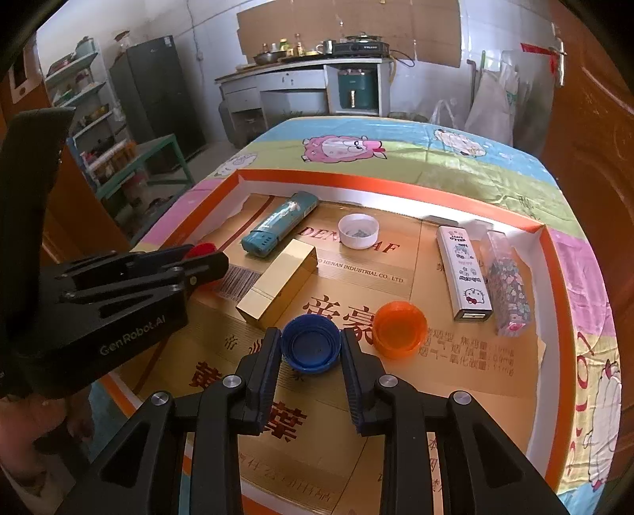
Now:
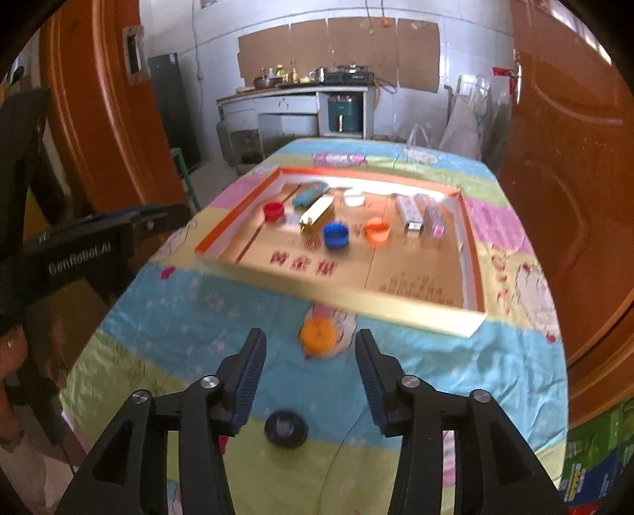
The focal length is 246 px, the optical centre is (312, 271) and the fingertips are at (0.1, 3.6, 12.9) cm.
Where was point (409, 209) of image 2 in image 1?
[462, 263]
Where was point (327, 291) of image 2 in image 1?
out of view
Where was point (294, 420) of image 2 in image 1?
out of view
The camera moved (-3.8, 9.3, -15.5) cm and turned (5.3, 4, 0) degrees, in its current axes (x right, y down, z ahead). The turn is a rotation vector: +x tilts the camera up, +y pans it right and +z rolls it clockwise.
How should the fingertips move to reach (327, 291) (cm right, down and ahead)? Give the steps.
In image 1: out of view, so can't triangulate
Depth ≈ 21.0 cm
Right of the camera = (x - centre x) · depth / focal length = (327 - 312) · 21.0 / 246 = 1.3 cm
Down from the camera = (y - centre y) · depth / focal length = (291 - 271) · 21.0 / 246 = 1.7 cm
From the fingertips = (right, down, depth) - fingertips = (1.3, 1.7, 21.0) - (0.1, 3.6, 12.9) = (1.2, -1.9, 8.1) cm
Between the fingers? no
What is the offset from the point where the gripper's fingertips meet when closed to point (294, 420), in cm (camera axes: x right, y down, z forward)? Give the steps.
In image 1: out of view, so can't triangulate
Depth ≈ 14.7 cm
Right of the camera ≈ -1.3 cm
Down from the camera ≈ 10.3 cm
From the fingertips = (right, down, depth) - fingertips = (-1.3, 10.3, 14.7) - (0.1, 3.6, 12.9) = (-1.4, 6.7, 1.8) cm
Between the fingers? no
